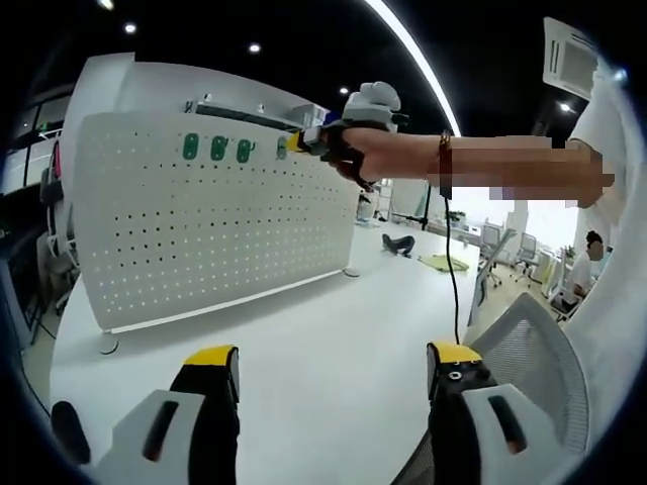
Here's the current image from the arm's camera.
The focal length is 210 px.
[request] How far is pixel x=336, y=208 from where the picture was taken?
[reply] Somewhere near 23.3 in.
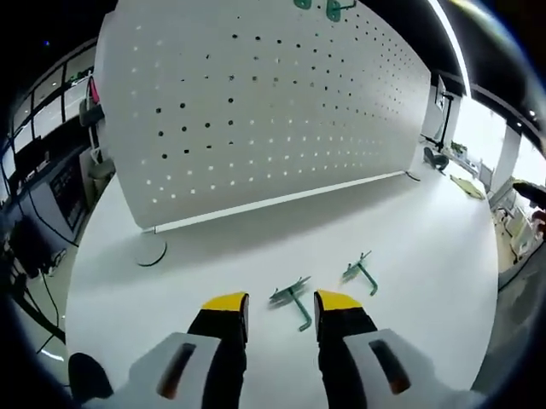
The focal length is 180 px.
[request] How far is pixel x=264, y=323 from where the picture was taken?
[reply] Somewhere near 5.3 in.
